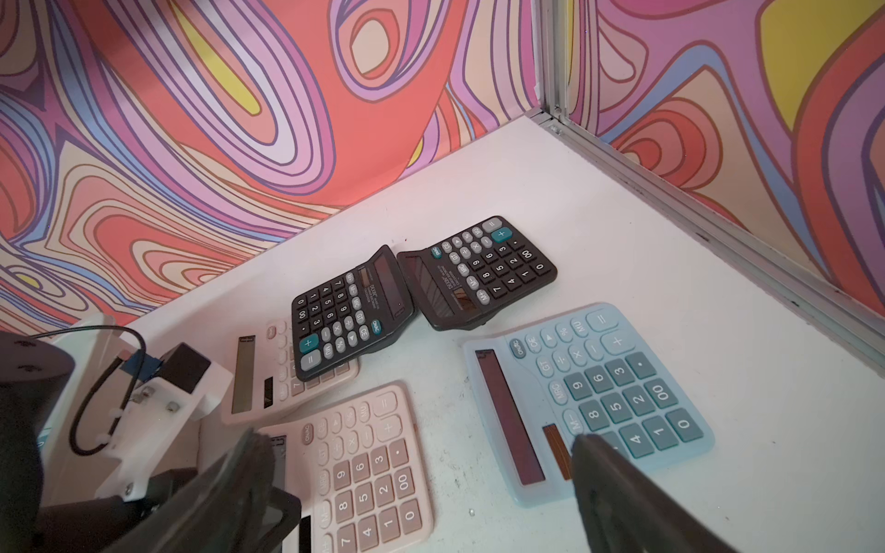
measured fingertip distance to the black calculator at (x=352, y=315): 0.287 m.
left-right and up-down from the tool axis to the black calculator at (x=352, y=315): 0.092 m to the left, 0.116 m down.
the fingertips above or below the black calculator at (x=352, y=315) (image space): Below.
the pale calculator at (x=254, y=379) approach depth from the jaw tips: 0.211 m.
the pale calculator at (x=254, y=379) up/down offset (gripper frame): 0.176 m down.
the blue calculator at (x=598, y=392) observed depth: 0.240 m.
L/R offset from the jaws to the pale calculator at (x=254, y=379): 0.206 m to the left.
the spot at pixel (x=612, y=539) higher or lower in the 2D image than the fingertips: Lower.
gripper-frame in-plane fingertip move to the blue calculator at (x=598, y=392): 0.132 m to the right, 0.095 m down.
